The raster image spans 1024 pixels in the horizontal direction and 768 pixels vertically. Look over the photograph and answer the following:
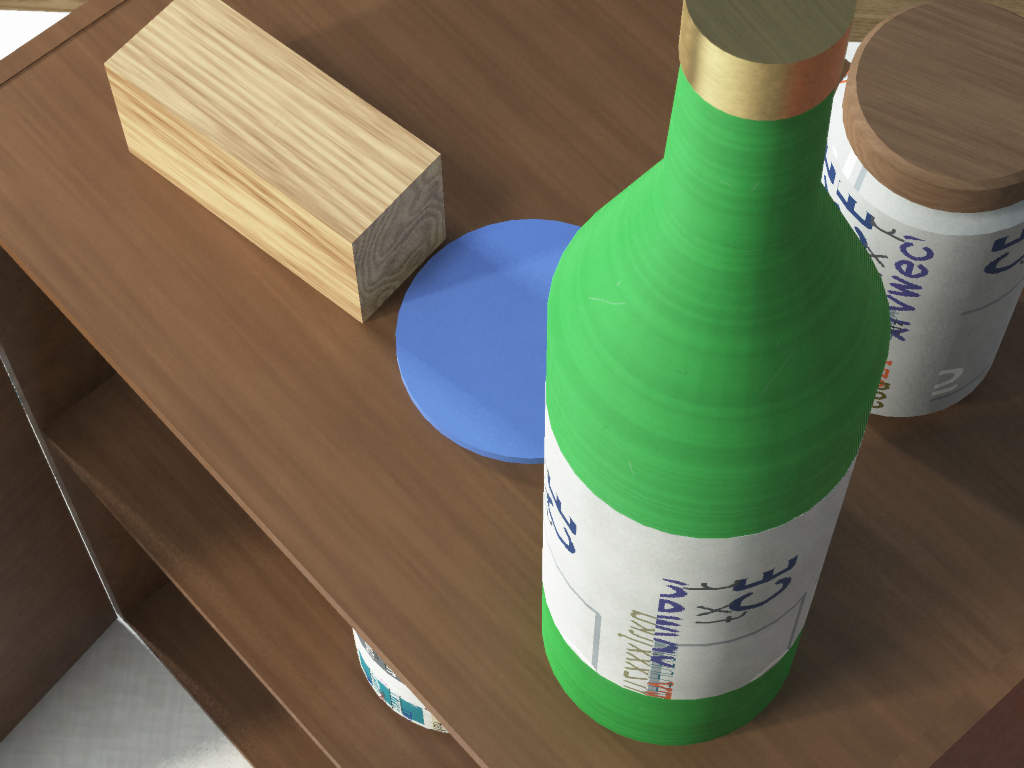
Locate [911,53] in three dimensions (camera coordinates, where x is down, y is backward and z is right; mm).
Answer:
(-88, -580, 106)

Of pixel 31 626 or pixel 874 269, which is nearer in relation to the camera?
pixel 874 269

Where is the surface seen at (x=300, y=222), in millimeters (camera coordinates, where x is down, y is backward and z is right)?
(-49, -668, -65)

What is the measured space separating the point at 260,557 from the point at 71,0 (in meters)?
1.681

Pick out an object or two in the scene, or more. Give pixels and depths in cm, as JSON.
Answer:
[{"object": "bottle", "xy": [708, 388], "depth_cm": 45.2}]

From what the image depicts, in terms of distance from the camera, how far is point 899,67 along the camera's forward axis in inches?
22.75

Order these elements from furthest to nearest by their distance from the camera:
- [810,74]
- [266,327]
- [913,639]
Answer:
1. [266,327]
2. [913,639]
3. [810,74]

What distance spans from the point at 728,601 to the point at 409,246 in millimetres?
202

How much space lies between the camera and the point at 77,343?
2.924ft

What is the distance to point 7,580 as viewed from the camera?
0.986 meters

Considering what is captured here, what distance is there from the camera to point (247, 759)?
1.077 meters

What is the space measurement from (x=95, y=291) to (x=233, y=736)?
0.430m

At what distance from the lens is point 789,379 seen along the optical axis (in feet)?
1.484

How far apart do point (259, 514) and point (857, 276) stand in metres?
0.262

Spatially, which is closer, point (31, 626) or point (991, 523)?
point (991, 523)

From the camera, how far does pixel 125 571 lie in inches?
42.26

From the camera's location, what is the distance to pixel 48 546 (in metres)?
1.000

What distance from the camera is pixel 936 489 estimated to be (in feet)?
2.190
